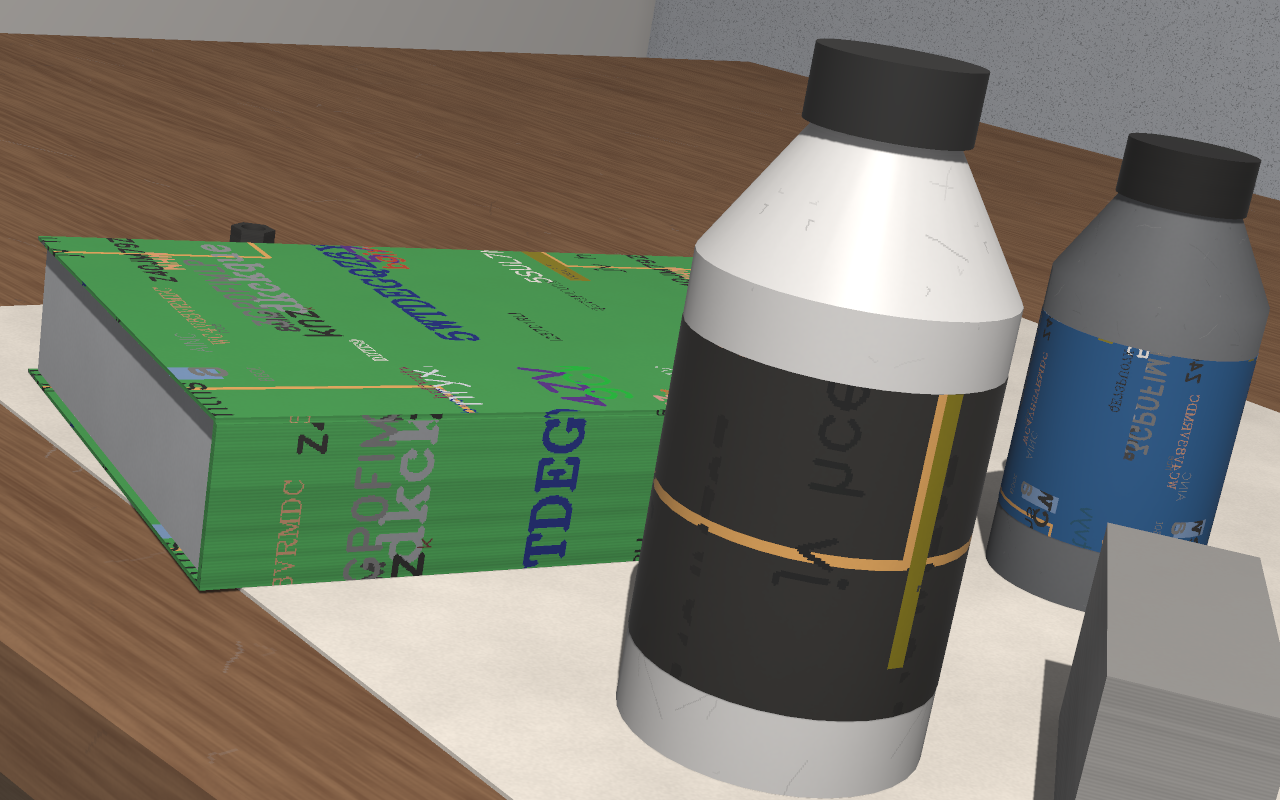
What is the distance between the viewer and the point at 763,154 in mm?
1031

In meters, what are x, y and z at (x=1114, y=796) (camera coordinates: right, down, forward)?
(0.075, 0.063, 0.301)

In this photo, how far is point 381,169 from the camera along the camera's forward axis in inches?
32.07

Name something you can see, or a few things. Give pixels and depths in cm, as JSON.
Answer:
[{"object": "bottle", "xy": [1135, 369], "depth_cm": 42.5}, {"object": "book", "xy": [365, 401], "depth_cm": 38.8}]

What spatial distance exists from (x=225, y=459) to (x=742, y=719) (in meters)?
0.113

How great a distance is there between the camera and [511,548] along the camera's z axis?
16.03 inches

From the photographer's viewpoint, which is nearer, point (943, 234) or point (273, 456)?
point (943, 234)

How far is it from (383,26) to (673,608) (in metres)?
3.406

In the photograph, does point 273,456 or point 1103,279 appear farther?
point 1103,279

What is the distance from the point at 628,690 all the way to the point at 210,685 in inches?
2.94

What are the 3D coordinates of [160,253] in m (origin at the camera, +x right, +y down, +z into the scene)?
(-0.119, -0.036, 0.474)

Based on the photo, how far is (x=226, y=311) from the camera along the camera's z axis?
1.424 ft

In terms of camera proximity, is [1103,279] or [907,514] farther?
[1103,279]

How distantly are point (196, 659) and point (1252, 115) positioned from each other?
10.634ft

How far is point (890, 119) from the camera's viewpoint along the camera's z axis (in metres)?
0.312

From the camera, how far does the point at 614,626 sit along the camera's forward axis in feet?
1.276

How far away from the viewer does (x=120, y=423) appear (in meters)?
0.422

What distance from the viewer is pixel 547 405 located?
406 mm
